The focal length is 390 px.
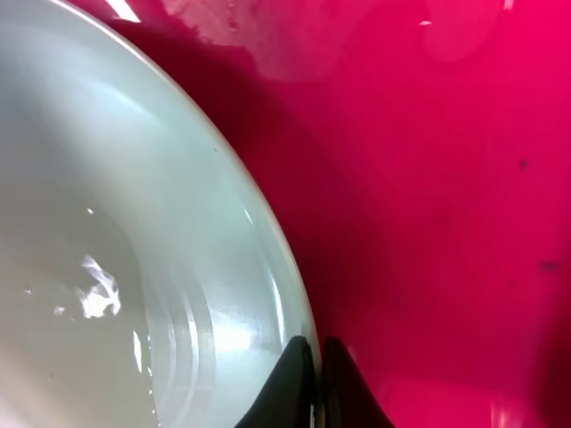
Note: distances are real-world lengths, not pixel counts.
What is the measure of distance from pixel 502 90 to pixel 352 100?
3.1 cm

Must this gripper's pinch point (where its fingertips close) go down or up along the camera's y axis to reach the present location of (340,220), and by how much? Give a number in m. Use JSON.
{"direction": "up", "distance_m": 0.033}

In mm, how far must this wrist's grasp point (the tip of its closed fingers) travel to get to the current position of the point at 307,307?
11

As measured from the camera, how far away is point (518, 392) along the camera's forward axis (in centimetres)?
8.8

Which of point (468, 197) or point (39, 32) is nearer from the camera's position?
point (468, 197)

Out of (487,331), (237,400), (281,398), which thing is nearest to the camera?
(281,398)

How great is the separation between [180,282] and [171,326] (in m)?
0.01

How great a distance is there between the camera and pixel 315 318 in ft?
0.33

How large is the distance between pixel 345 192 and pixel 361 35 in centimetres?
3.5

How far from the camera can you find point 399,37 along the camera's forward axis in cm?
7.9

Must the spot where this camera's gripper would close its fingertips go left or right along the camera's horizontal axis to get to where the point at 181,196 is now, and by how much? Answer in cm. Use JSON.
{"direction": "left", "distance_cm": 3.4}

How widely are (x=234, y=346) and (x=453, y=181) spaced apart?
7.1cm

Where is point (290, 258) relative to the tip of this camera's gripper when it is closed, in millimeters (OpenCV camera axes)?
(-6, -23, 1)

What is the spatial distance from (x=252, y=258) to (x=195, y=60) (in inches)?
1.98

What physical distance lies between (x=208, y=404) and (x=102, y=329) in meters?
0.04

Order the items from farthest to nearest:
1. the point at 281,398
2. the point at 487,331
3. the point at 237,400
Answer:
the point at 237,400, the point at 487,331, the point at 281,398

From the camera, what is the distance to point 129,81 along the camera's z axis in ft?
0.32

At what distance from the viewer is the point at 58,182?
0.11 meters

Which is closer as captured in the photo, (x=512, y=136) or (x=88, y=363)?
(x=512, y=136)

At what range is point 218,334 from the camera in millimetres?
107

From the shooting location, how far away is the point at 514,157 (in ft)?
0.25

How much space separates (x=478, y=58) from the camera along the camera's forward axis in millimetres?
76

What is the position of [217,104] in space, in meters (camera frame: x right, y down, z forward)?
(-0.016, -0.027, 0.095)

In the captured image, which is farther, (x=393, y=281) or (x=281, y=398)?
(x=393, y=281)

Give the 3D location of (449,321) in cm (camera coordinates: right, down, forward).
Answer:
(3.9, 2.6, 8.9)

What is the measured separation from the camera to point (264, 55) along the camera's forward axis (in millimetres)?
89

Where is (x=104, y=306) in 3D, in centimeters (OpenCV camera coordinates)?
(-5.3, 2.7, 11.7)
